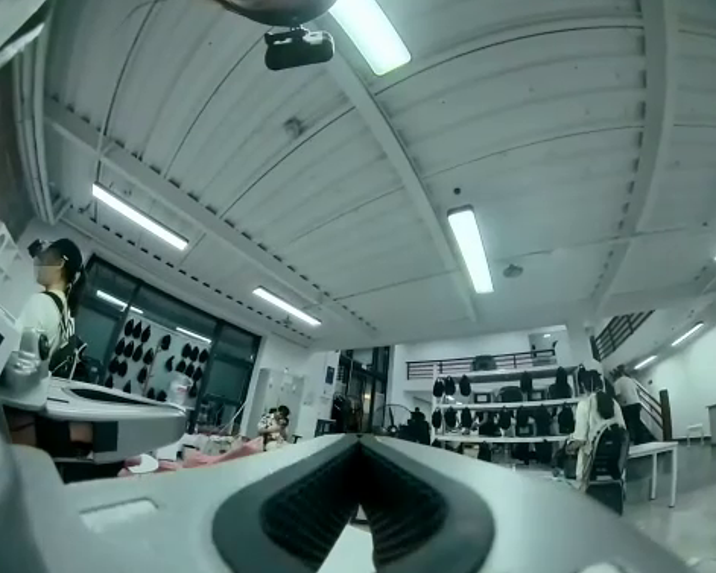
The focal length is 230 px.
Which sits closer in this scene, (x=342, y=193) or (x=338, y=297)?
(x=342, y=193)

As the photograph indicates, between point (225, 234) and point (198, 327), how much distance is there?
250.4 cm

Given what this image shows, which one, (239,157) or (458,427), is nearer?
(239,157)

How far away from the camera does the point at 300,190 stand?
2014mm

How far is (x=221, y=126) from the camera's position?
4.859 feet

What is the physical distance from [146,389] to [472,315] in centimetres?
532.9

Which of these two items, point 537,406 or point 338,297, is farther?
point 338,297

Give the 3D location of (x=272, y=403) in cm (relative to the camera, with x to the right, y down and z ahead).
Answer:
(-162.6, 217.2, 382.4)

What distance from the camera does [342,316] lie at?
3.855 meters

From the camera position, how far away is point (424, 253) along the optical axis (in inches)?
100.10

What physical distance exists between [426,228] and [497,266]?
1.076 meters

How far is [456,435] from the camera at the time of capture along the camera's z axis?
7.958ft

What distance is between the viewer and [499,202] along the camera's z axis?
1829mm

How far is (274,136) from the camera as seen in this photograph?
1576mm

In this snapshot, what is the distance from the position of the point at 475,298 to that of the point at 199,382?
4.894 meters

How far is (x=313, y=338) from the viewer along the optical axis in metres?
5.383

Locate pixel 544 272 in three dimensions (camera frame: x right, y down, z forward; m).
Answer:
(2.327, -0.246, 2.443)

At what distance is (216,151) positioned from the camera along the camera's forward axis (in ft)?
5.454

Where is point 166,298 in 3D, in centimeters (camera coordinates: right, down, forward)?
(-346.3, 10.6, 347.1)

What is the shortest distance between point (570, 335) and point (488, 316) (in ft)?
4.421

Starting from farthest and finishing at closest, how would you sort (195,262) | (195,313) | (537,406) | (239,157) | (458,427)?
1. (195,313)
2. (195,262)
3. (458,427)
4. (537,406)
5. (239,157)

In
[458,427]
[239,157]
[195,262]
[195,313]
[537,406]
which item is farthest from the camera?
[195,313]

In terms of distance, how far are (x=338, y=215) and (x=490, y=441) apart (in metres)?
3.093
